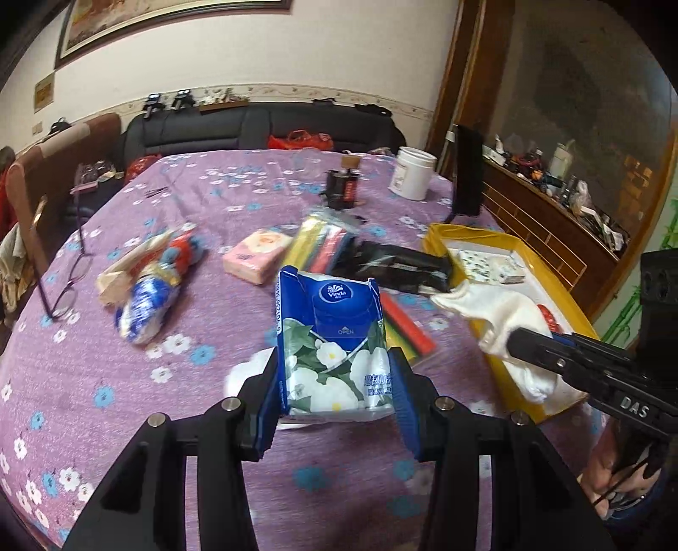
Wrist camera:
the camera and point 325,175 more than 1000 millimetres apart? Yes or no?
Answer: no
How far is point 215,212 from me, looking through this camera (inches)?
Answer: 14.9 inches
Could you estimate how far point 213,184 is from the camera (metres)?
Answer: 0.462 metres
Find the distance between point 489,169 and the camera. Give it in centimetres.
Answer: 104.5 centimetres
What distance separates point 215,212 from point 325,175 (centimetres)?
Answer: 28.7 centimetres
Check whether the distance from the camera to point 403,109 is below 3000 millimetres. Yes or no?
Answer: yes
